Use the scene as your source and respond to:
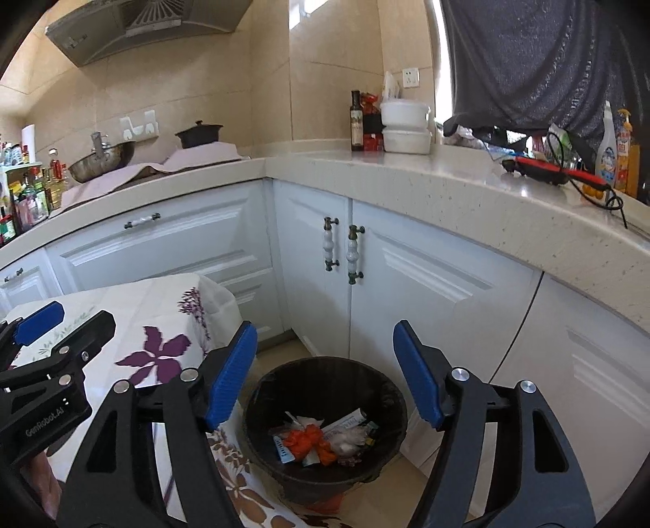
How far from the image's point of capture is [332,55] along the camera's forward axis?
0.71 meters

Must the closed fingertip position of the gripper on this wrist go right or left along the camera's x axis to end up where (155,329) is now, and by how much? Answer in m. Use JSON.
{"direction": "left", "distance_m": 0.244}

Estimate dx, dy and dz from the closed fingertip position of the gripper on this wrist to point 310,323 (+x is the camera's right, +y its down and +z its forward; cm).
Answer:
(-5.5, 16.6, 67.3)

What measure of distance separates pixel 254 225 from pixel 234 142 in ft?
2.02

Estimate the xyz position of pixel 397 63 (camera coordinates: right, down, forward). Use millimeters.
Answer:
(292, -822, 763)

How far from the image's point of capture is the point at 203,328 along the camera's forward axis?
1.219ft

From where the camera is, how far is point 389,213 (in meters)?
0.36

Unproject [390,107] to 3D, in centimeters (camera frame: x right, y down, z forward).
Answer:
(21.1, -51.0, 69.4)

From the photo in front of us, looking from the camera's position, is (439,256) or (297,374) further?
(297,374)

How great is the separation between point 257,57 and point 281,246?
0.93 metres

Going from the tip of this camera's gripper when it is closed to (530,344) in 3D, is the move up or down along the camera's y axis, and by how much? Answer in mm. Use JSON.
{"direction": "down", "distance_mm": 60}

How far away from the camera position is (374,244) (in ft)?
1.39

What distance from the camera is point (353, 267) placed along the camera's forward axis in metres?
0.46

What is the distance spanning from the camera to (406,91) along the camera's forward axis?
79.1cm

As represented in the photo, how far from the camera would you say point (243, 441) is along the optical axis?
33.0 centimetres

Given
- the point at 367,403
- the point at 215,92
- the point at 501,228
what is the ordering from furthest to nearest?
1. the point at 215,92
2. the point at 367,403
3. the point at 501,228

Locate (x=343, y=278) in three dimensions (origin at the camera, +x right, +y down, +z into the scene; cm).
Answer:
(3.7, 3.6, 53.5)

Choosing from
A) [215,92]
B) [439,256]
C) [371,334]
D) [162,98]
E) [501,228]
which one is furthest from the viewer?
[215,92]

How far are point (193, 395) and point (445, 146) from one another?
3.021 ft

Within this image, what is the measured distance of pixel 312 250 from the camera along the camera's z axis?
634 mm

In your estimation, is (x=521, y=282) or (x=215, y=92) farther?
(x=215, y=92)

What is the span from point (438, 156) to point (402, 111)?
0.21 meters

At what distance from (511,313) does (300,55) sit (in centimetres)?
94.7

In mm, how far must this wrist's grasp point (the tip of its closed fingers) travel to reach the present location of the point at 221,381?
66

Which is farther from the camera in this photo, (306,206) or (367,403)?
(306,206)

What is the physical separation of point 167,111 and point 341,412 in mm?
1345

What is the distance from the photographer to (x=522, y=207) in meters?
0.17
